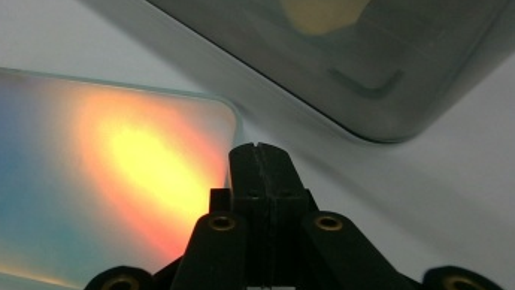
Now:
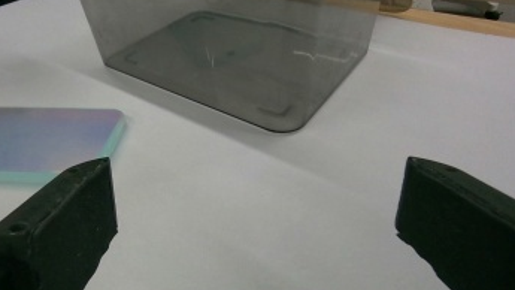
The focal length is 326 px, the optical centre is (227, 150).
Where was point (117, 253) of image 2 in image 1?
out of view
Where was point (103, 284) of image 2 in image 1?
out of view
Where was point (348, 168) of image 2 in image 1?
[508, 252]
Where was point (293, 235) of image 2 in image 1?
out of view
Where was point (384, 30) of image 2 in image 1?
out of view
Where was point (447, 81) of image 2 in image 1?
out of view
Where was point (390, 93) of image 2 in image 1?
out of view
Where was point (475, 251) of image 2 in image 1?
on the gripper
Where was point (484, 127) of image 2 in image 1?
out of view
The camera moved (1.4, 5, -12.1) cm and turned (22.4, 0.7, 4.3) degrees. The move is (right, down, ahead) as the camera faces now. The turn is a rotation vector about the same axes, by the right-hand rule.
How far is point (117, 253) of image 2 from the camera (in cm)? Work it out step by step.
Match in image 1: out of view, so can't triangulate
Estimated depth: about 17.2 cm
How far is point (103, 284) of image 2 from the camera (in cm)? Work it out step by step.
Match in image 1: out of view, so can't triangulate
Estimated depth: about 15.9 cm
